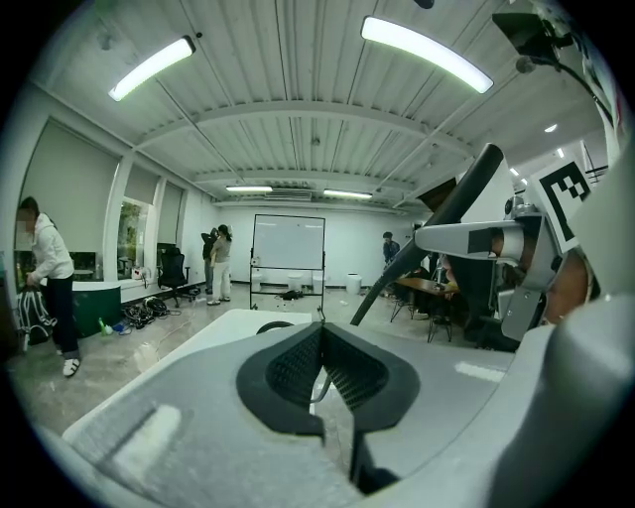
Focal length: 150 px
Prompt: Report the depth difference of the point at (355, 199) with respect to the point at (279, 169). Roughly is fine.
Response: It's 1.5 m deeper.

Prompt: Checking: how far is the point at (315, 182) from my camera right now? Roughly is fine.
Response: It's about 3.5 m away.

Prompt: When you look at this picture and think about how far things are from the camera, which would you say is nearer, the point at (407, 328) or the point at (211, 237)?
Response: The point at (407, 328) is the nearer one.

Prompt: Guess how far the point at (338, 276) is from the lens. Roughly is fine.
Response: 4.4 m.

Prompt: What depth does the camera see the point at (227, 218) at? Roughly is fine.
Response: 4.2 m or so.

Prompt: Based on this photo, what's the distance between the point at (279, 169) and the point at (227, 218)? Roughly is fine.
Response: Close to 2.5 m.

